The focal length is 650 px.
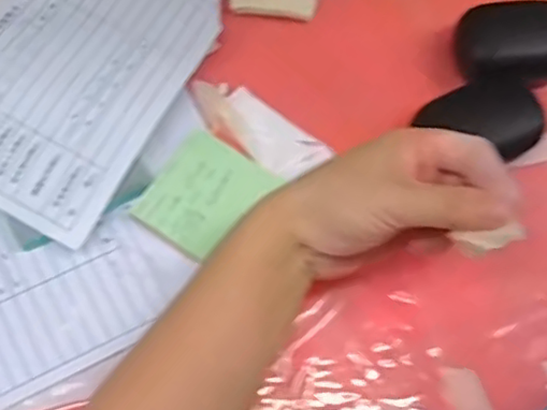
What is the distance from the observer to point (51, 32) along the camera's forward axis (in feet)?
1.407

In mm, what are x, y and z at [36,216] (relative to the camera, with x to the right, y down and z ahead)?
(-145, 6, 380)

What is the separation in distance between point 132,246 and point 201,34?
0.525ft

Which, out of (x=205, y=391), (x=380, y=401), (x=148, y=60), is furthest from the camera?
(x=148, y=60)

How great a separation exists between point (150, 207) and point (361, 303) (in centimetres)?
14.6

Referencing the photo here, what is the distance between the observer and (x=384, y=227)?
0.334 meters

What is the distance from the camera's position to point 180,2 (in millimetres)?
463

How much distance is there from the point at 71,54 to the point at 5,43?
1.73 inches

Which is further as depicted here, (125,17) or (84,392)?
(125,17)

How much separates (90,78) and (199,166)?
0.091 metres

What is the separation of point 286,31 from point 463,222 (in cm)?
21.9

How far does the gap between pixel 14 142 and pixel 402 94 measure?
0.914 feet

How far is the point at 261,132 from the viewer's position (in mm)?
449

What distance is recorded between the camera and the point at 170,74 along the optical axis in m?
0.439

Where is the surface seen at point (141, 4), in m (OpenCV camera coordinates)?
(-0.094, -0.140, 0.458)

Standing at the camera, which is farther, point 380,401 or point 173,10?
point 173,10

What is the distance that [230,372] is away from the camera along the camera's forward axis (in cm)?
34.1

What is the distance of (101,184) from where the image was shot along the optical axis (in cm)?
39.5

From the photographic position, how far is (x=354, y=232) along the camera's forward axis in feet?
1.099

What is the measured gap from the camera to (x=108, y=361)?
0.367 metres

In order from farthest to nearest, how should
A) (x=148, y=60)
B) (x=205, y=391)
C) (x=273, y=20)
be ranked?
(x=273, y=20), (x=148, y=60), (x=205, y=391)

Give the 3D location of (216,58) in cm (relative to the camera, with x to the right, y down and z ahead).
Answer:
(-4.3, -10.4, 47.3)

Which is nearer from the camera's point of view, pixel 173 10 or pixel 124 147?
pixel 124 147
